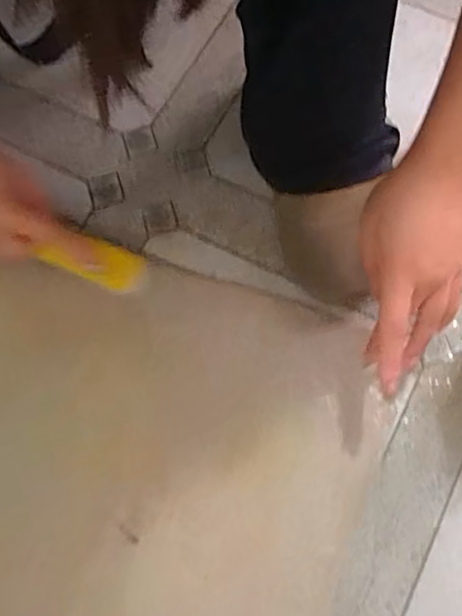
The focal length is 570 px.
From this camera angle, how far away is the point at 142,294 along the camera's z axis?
0.466m

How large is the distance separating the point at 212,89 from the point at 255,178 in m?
0.096

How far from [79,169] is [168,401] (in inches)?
8.54

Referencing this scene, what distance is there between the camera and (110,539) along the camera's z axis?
42.2 centimetres

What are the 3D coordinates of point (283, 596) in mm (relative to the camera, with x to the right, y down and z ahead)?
(38, 199, 394)

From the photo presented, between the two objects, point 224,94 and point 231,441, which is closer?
point 231,441

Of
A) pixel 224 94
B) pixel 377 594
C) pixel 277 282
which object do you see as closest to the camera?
pixel 377 594

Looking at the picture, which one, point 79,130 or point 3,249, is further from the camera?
point 79,130

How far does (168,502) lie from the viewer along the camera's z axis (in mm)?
418

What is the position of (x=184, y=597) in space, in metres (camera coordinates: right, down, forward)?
(-0.030, 0.199, 0.404)

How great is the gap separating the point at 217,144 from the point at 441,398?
0.942ft

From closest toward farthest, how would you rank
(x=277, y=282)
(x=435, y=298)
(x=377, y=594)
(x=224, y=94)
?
(x=435, y=298) < (x=377, y=594) < (x=277, y=282) < (x=224, y=94)

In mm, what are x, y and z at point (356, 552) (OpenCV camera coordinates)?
(89, 172, 394)

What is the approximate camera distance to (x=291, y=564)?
1.309 ft

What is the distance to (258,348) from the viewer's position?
441mm

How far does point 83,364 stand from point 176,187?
16.4 cm

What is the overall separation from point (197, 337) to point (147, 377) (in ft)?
0.154

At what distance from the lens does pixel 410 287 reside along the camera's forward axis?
0.328 m

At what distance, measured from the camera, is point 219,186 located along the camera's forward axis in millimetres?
492

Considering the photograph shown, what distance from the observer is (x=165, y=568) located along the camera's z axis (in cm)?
41.0

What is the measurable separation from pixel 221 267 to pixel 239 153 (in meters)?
0.107

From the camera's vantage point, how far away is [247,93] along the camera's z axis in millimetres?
446

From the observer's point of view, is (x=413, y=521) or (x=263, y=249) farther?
(x=263, y=249)
